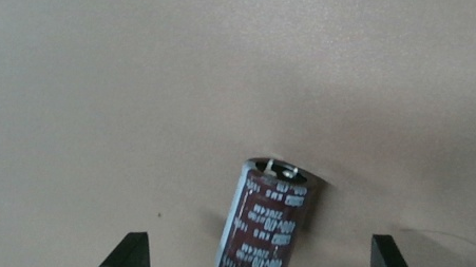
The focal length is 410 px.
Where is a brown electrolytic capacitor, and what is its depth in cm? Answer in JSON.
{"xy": [275, 190], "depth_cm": 15.1}
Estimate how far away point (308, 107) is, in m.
0.173
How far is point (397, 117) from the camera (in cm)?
16.3
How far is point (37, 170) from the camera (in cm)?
21.4
